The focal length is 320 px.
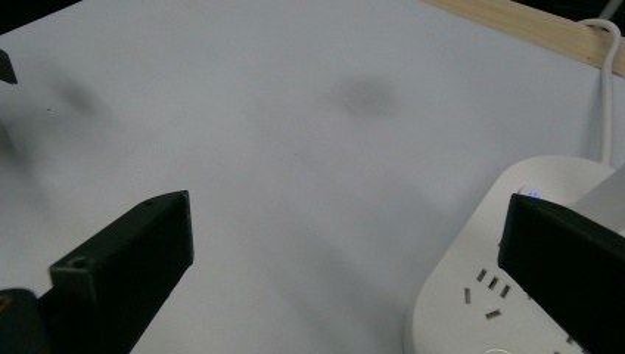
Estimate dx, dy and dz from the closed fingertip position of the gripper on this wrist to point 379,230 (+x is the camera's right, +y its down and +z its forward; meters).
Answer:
(0.037, 0.031, 0.108)

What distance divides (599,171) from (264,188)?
22.1cm

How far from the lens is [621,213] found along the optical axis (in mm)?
147

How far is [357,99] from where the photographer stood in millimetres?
289

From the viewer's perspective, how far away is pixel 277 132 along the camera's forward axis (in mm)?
278

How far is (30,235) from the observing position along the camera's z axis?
0.25m

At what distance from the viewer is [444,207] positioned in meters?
0.22

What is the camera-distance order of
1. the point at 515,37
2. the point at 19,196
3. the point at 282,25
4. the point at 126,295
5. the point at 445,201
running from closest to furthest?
the point at 126,295 → the point at 445,201 → the point at 19,196 → the point at 515,37 → the point at 282,25

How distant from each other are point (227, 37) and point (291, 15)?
0.08 m

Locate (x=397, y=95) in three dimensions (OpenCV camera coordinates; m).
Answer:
(0.076, -0.073, 0.287)

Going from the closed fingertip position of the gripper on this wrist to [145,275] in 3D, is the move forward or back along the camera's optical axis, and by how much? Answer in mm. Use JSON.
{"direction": "back", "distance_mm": 42}

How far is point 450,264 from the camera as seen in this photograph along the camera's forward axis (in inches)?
6.88

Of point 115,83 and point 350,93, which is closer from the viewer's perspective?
point 350,93

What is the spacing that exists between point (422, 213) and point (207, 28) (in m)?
0.32

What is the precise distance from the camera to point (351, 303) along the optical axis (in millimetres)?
197

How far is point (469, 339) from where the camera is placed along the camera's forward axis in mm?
154

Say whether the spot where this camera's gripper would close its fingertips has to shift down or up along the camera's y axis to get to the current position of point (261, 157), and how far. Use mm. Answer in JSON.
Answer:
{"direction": "up", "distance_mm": 23}

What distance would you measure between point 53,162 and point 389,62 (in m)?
0.32

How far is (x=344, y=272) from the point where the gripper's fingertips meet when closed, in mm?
110

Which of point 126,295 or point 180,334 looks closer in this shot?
point 126,295

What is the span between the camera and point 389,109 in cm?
27.9

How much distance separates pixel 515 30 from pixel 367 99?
190mm

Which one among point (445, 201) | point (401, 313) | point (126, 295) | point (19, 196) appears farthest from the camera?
point (19, 196)

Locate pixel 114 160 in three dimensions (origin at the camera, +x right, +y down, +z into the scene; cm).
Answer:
(-17.3, -1.5, 27.9)

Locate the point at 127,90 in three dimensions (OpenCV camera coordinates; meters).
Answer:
(-0.191, -0.089, 0.329)

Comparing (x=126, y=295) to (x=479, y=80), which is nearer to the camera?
(x=126, y=295)

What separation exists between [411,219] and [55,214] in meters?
0.28
